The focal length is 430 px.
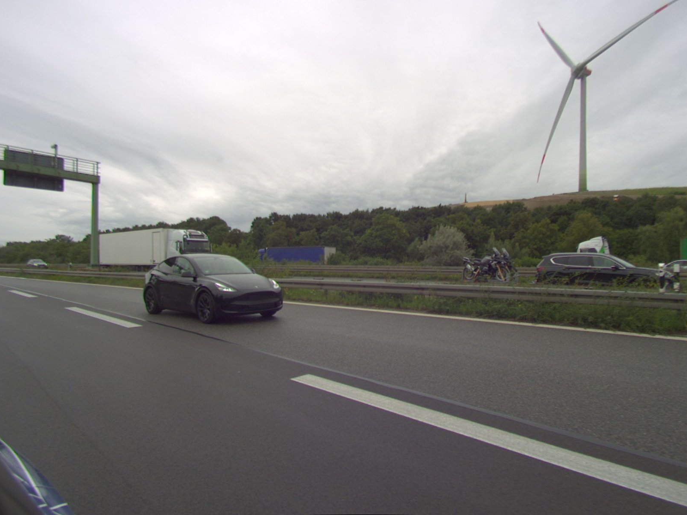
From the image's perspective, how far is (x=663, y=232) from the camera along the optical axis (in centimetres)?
7113

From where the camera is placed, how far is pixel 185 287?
11.5 metres

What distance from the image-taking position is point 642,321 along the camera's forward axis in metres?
8.05

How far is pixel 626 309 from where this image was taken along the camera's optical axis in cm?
840

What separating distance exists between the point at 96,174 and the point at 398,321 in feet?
97.0

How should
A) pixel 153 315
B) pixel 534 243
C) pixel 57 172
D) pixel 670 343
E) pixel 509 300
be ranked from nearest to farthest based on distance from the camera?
pixel 670 343
pixel 509 300
pixel 153 315
pixel 57 172
pixel 534 243

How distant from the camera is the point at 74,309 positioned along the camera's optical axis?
1356 centimetres

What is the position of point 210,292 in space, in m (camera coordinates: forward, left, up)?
(11.61, 3.52, -0.90)

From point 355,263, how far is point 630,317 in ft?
102

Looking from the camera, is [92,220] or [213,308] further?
[92,220]

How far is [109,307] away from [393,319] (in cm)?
948

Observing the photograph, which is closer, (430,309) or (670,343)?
(670,343)

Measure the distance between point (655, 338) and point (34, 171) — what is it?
34.1 metres

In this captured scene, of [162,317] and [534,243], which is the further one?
[534,243]

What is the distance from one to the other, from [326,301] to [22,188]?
26004 mm

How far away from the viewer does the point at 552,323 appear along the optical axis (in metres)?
9.11

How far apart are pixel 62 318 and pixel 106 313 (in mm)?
1035

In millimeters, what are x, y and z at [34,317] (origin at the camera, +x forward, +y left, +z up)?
(11693, 8119, -1544)

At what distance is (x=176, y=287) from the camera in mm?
11270

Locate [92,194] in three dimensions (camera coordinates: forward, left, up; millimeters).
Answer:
(31561, 17914, 4420)

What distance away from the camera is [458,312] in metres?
11.0

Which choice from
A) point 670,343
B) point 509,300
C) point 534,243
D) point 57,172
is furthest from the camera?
point 534,243

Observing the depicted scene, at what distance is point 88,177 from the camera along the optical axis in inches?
1243
